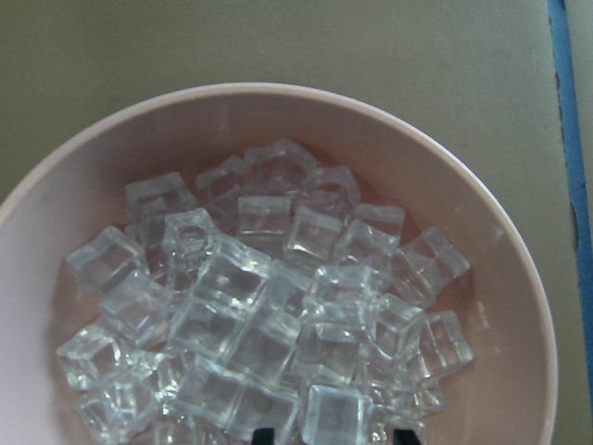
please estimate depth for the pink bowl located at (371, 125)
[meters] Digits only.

0.142

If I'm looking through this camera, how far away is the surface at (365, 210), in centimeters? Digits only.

18.3

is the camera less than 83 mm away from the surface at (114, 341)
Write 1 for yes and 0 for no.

0

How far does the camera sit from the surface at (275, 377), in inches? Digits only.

6.8

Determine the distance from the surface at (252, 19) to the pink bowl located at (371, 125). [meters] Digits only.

0.126

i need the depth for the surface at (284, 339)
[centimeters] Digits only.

17.0

